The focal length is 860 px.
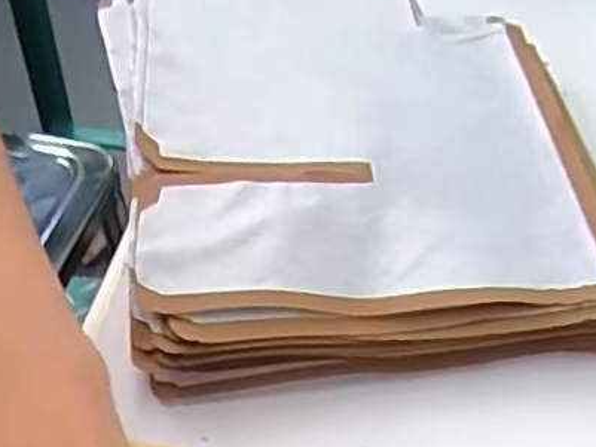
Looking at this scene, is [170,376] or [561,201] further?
[561,201]

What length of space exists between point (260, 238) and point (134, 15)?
18.1 centimetres

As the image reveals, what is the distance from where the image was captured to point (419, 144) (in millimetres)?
384

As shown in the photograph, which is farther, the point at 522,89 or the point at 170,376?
the point at 522,89

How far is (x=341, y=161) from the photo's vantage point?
374 millimetres

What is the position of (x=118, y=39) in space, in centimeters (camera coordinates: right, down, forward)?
(-9.0, -9.3, 44.0)

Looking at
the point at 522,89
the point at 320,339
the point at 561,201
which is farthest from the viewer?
the point at 522,89

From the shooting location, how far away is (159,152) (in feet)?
1.22

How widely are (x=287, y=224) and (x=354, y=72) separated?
0.356 feet

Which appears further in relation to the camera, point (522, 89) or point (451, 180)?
point (522, 89)

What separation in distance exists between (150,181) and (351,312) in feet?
0.34

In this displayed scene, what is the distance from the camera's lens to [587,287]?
1.085 feet

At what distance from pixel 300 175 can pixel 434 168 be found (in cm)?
5.8

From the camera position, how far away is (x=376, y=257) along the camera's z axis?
0.34 meters

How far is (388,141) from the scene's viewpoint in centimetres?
38.3

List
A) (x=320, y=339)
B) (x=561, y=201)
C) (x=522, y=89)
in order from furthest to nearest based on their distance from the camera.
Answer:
1. (x=522, y=89)
2. (x=561, y=201)
3. (x=320, y=339)

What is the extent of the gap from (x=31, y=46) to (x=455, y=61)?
41.13 inches

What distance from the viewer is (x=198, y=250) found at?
0.33 meters

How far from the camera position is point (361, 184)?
1.203ft

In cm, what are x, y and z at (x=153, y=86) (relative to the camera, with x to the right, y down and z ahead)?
(-6.6, -6.2, 39.7)

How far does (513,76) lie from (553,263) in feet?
0.41

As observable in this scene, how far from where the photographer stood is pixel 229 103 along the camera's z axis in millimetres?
393

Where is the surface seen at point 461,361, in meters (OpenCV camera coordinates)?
(0.064, 0.054, 0.336)
